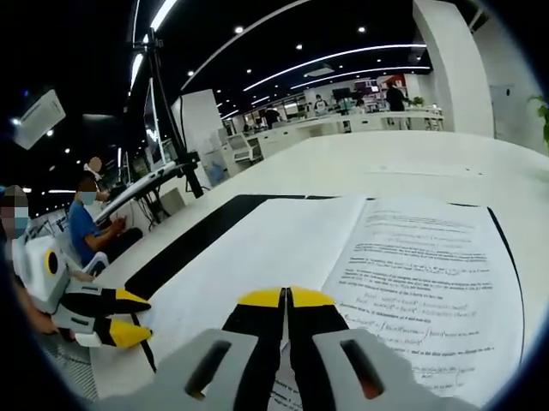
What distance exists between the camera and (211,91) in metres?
3.90

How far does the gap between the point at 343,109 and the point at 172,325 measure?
5913 mm

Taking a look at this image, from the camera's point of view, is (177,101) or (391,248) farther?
(177,101)

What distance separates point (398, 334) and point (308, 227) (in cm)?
15.6

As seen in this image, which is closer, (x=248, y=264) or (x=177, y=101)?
(x=248, y=264)

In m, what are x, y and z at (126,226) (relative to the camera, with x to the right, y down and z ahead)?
(-1.375, 0.146, 1.159)

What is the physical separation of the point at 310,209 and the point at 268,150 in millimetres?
2634

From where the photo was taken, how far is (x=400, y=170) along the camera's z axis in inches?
11.64

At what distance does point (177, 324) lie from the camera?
0.413 feet

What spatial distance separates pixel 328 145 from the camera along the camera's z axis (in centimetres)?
64.7

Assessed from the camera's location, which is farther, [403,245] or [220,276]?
[220,276]

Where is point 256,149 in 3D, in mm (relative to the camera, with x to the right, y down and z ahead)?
(-440, -1058, 3022)

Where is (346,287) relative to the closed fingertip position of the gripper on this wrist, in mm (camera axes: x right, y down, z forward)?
(45, -4, -4)

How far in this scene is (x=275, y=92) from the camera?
5107 millimetres

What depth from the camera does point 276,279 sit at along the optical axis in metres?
0.15

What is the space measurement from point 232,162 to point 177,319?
3395mm

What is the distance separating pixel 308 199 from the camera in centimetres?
28.8

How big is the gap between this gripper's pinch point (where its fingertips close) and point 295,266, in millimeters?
38

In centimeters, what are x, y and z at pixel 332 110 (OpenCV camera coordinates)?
(158.9, -316.9, 496.5)

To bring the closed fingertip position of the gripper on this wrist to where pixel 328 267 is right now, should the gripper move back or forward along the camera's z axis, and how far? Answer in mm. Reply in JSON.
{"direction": "forward", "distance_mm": 21}

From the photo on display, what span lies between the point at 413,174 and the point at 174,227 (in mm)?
511

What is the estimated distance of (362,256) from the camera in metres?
0.14

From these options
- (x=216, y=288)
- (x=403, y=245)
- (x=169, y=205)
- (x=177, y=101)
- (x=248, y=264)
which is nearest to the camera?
(x=403, y=245)

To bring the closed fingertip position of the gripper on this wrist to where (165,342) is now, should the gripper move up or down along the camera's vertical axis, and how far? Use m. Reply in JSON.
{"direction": "down", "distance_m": 0.061}

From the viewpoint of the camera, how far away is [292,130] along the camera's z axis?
2401 mm

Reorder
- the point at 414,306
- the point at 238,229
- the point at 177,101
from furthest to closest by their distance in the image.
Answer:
the point at 177,101
the point at 238,229
the point at 414,306

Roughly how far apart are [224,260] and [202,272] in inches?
1.28
